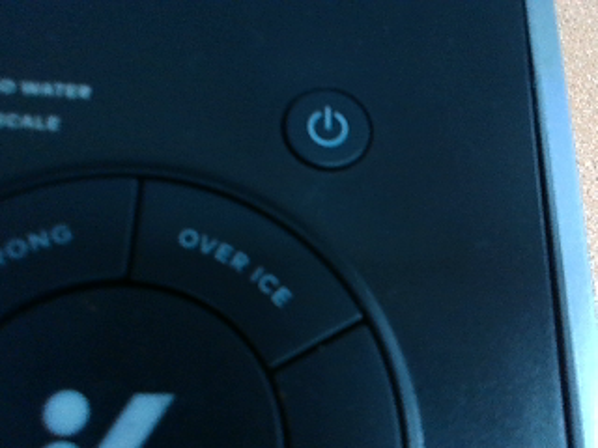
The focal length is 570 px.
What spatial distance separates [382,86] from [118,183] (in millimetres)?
38

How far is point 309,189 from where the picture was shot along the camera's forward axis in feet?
0.245

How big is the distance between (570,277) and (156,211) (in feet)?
0.178

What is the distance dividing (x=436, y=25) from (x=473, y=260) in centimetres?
3.6

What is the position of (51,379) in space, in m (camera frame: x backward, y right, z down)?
(-0.063, -0.028, 0.017)

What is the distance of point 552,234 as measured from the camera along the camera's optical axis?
7.8 centimetres

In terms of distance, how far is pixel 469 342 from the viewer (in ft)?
0.234

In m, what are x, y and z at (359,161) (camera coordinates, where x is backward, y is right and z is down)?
(-0.077, 0.007, -0.008)

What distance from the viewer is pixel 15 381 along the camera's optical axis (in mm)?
62

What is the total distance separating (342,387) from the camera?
0.067 meters

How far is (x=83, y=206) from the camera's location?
0.227ft

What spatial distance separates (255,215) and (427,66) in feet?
0.112

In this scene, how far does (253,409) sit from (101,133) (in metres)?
0.039

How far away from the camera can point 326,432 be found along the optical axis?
0.065 metres

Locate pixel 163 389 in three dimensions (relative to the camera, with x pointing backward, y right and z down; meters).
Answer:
(-0.064, -0.016, 0.018)

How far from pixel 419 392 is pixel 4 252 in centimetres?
5.1

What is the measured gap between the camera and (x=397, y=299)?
0.235 feet

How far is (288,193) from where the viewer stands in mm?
74
